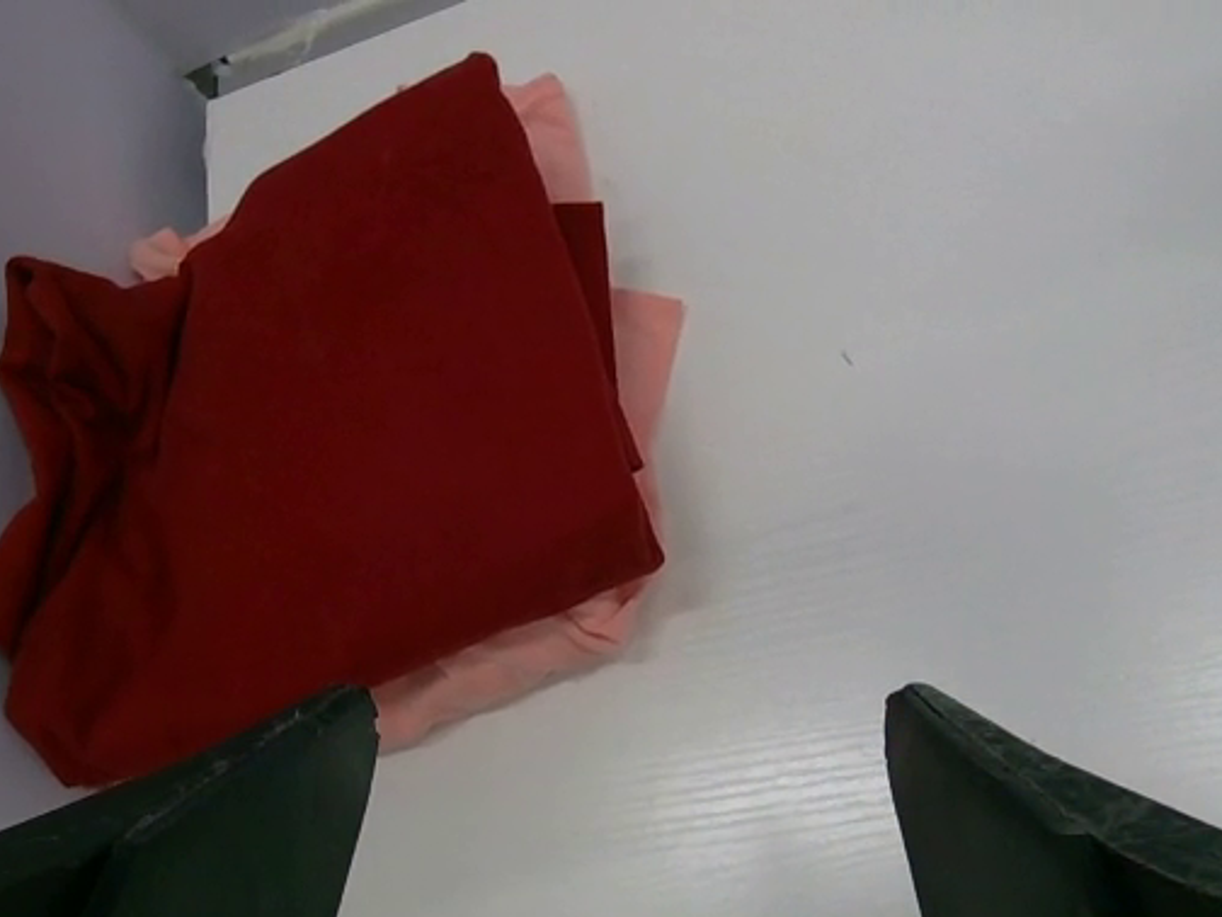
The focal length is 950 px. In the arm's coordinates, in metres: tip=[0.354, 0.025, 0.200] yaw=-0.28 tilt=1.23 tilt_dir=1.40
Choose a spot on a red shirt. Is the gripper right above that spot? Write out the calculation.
Red shirt: pixel (338, 437)
Spot straight below the gripper: (797, 812)
Offset right in the picture ≈ -0.146 m
Offset up in the picture ≈ 0.128 m
Picture right, in the arm's axes = (cos(yaw), sin(yaw)) = (cos(-0.28), sin(-0.28)) = (0.961, -0.276)
Picture up, in the arm's axes = (-sin(yaw), cos(yaw)) = (0.276, 0.961)
Move = offset right × picture right + offset up × picture up = -0.146 × (0.961, -0.276) + 0.128 × (0.276, 0.961) = (-0.105, 0.163) m
New position = tip + move = (0.354, 0.025) + (-0.105, 0.163) = (0.249, 0.188) m
Length of the move = √((-0.105)² + 0.163²) = 0.194 m
Lined up (within 0.02 m)? 0.194 ≥ 0.02, so no
